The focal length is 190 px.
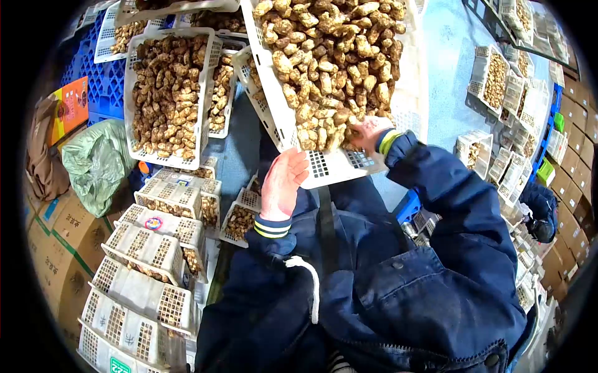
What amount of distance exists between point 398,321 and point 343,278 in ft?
0.305

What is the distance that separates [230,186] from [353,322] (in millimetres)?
1162

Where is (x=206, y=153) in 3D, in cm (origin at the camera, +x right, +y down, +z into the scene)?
(-65.6, -20.1, 103.7)

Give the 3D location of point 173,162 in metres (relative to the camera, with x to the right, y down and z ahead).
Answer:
(-0.500, -0.087, 0.547)

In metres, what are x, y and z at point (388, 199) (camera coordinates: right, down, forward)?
(0.613, 0.106, 1.477)

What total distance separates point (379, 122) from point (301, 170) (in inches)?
8.43

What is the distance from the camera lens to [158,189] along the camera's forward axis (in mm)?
668

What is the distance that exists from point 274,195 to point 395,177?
0.854 ft

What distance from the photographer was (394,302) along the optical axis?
6.31 inches

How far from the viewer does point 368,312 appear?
0.169 metres

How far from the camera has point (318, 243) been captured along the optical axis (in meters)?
0.406

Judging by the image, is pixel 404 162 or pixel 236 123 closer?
pixel 404 162

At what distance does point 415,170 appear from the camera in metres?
0.317

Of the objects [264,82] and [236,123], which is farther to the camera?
[236,123]

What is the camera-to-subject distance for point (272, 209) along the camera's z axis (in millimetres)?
332

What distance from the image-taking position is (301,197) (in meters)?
0.591

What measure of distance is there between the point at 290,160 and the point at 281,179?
61mm

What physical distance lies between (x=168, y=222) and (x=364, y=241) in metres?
0.754

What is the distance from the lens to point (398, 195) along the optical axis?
1.451 metres

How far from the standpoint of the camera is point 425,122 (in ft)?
1.299
